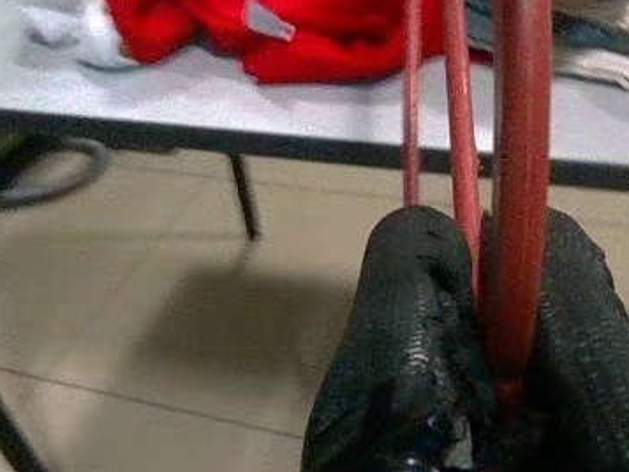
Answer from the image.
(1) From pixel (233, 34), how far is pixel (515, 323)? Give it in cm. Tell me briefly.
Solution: The direct distance between pixel (233, 34) and pixel (515, 323) works out to 35.6 cm.
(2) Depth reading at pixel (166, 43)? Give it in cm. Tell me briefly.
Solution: Along the camera's viewing axis, pixel (166, 43) is 41.6 cm out.
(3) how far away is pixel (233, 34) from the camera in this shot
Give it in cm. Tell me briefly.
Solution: Seen from the camera, pixel (233, 34) lies at a depth of 39.2 cm.
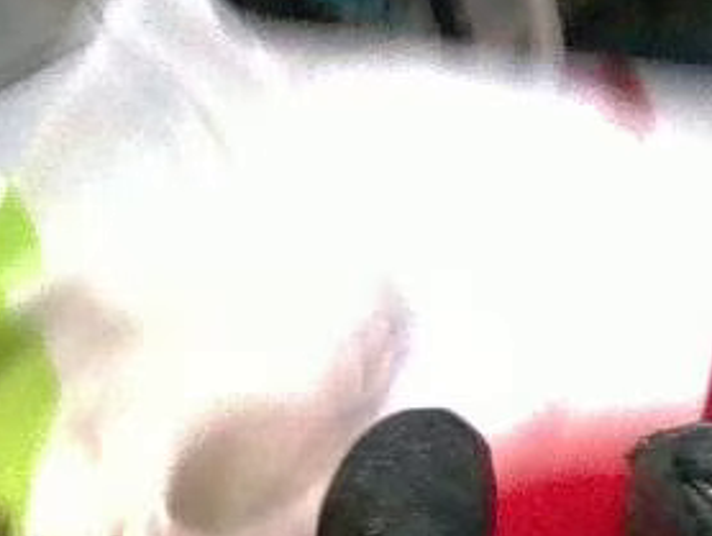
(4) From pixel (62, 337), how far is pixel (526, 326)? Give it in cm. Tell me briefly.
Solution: The direct distance between pixel (62, 337) and pixel (526, 326) works out to 7.7 cm.
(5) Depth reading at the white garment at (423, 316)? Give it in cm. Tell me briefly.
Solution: Along the camera's viewing axis, the white garment at (423, 316) is 15.4 cm out.
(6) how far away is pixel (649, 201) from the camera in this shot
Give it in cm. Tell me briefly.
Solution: Seen from the camera, pixel (649, 201) lies at a depth of 16.4 cm.
